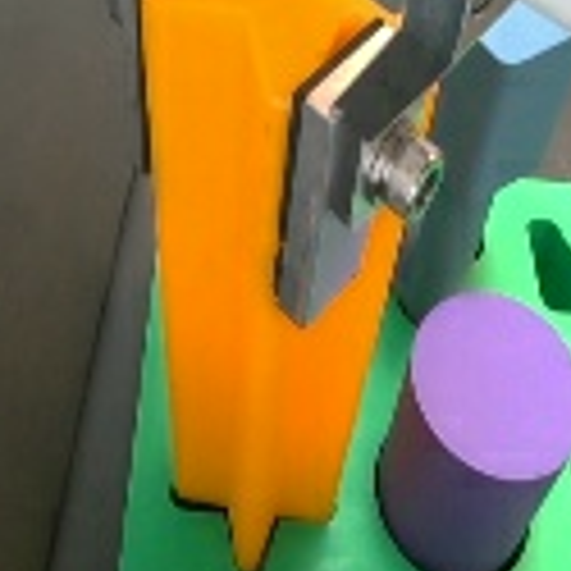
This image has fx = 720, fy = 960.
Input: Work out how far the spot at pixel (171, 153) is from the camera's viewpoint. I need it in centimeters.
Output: 15.6 centimeters
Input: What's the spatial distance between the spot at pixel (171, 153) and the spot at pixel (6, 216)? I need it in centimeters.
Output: 17.1 centimeters
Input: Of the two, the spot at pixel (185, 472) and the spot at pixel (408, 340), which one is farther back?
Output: the spot at pixel (408, 340)
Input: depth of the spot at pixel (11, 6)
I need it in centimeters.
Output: 33.2 centimeters
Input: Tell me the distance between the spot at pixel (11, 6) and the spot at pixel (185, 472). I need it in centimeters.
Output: 20.6 centimeters
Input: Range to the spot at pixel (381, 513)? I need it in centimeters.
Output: 23.9 centimeters
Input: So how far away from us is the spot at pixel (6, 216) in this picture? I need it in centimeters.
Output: 29.8 centimeters
